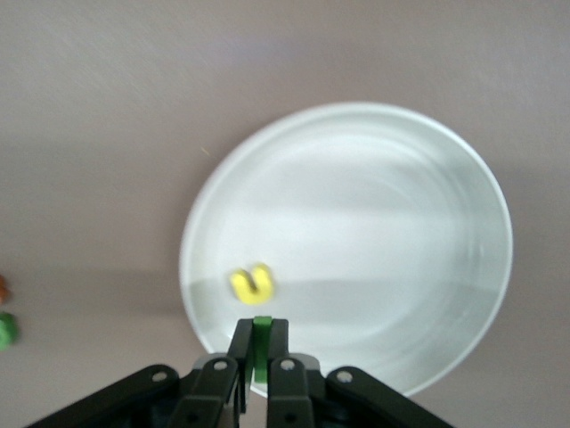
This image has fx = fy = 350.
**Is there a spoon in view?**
No, there isn't

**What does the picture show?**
A black robot gripper holds something green near a round white plate with a yellow U-shaped object on it, on a grey-brown surface.

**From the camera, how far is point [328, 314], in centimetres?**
Approximately 23.5 centimeters.

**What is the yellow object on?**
The white plate

